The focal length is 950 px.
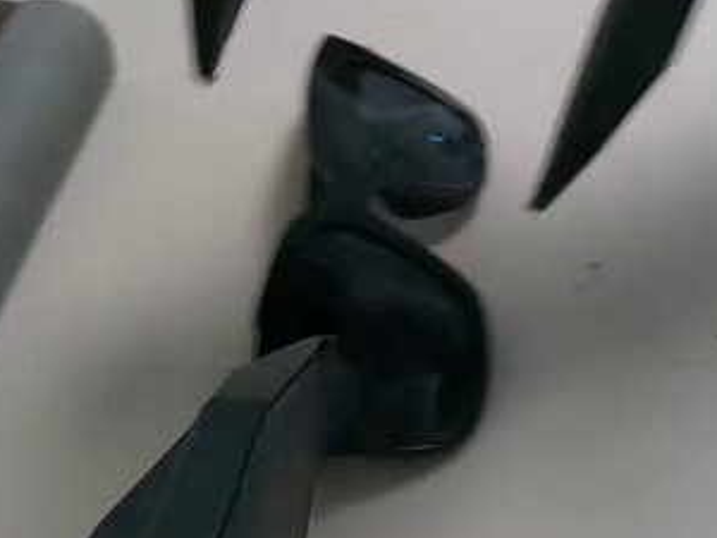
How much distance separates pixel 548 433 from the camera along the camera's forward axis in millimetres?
214

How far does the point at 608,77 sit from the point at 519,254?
0.068 m

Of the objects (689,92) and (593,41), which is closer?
(593,41)

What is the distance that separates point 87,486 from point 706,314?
0.510 feet

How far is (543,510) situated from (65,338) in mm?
127

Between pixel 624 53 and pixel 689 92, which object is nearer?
pixel 624 53

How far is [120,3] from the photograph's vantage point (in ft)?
1.186

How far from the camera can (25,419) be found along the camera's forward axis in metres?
0.230

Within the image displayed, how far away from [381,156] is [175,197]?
0.200 feet

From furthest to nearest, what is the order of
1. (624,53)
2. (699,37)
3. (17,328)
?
(699,37) > (17,328) > (624,53)

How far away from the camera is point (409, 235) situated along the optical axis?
246mm

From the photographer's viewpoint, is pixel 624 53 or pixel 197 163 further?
pixel 197 163

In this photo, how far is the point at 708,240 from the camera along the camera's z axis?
0.257 metres

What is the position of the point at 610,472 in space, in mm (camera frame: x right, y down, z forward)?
(57, 46, 205)

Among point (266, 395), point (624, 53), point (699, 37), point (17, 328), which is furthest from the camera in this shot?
point (699, 37)

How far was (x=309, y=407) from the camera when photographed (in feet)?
0.385

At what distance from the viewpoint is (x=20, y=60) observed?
28.8cm

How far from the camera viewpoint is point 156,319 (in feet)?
0.818

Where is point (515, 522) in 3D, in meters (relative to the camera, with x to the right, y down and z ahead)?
(0.033, 0.055, 0.197)

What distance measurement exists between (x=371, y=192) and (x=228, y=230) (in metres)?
0.043

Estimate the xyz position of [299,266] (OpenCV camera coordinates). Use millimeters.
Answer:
(-13, 0, 230)

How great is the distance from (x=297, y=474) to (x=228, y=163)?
0.193 m

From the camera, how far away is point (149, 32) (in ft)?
1.137
